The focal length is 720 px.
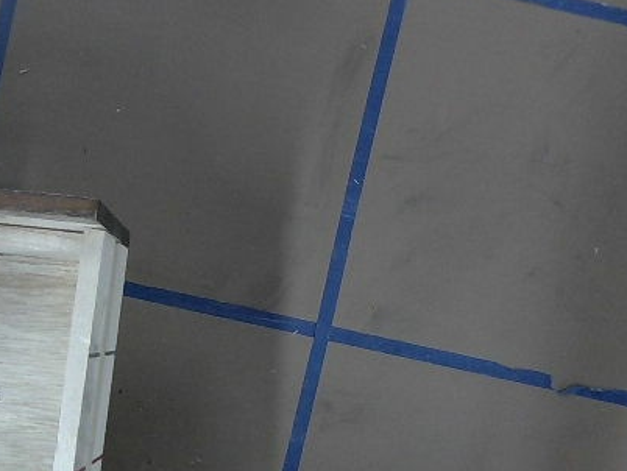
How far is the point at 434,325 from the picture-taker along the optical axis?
47.5cm

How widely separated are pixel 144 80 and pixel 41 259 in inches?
6.44

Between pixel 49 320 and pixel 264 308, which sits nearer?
pixel 49 320

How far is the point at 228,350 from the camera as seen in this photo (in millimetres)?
467

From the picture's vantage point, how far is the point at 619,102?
48.4cm

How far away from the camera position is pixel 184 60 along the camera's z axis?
468 mm

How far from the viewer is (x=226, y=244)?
1.536ft

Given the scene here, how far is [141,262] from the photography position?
0.465 meters

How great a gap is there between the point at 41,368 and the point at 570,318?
1.082 feet

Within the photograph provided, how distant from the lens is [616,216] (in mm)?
483

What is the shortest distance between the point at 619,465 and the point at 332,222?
0.249 m

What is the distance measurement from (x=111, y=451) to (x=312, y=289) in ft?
0.559

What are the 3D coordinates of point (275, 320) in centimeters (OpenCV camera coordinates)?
(-2.5, 5.5, 46.9)

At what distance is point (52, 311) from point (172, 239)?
124mm

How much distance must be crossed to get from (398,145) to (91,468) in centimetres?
27.2

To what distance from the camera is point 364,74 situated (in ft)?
1.558

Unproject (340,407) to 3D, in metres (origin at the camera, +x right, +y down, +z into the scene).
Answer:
(0.018, 0.113, 0.471)

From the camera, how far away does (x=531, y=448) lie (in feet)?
1.567

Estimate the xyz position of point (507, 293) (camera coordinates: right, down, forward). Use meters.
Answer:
(0.126, 0.038, 0.478)

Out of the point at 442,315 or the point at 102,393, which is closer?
the point at 102,393
